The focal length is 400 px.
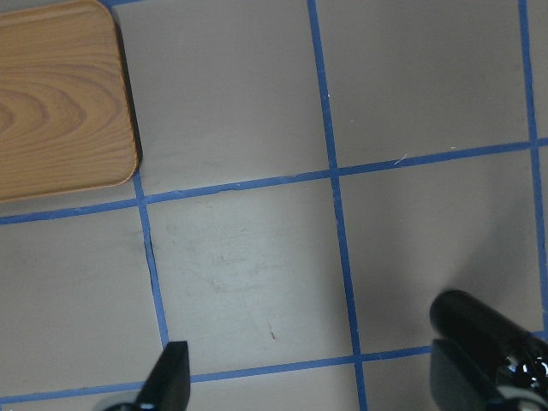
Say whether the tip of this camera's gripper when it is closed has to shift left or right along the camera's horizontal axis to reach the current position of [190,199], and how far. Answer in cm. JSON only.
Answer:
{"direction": "left", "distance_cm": 12.0}

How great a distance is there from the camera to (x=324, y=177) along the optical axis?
1.591 feet

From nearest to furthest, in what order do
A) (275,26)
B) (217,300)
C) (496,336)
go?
(496,336) → (275,26) → (217,300)

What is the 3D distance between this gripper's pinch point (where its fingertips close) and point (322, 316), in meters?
0.35

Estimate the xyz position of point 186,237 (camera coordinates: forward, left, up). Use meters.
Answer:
(0.497, 0.115, -0.041)

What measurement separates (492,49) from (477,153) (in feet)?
0.40

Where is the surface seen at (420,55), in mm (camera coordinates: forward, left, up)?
(467, -169, 177)

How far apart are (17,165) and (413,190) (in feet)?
1.61

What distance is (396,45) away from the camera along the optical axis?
1.532 feet

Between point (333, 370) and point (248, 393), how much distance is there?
4.50 inches

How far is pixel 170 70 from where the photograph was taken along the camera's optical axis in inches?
18.78

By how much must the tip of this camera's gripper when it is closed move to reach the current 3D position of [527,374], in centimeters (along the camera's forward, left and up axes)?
(17.6, -20.2, -8.7)

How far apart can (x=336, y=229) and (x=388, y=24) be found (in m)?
0.25

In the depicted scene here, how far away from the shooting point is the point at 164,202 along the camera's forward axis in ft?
1.62

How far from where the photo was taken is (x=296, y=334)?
0.51m

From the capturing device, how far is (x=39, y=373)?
521 millimetres

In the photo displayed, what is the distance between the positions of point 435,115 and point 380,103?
0.07 m

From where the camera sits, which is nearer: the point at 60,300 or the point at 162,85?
the point at 162,85

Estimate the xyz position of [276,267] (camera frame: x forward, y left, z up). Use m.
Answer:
(0.498, 0.001, -0.079)

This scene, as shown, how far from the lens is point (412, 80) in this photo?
1.544ft

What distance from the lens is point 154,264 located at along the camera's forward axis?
50.2 cm

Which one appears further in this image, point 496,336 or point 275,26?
point 275,26

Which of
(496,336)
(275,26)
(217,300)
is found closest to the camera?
(496,336)

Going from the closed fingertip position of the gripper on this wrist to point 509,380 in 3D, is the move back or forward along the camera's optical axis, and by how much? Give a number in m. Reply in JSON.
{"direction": "forward", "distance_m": 0.179}

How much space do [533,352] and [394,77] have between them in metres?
0.32

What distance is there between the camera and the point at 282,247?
49.5 centimetres

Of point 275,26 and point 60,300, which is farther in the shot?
point 60,300
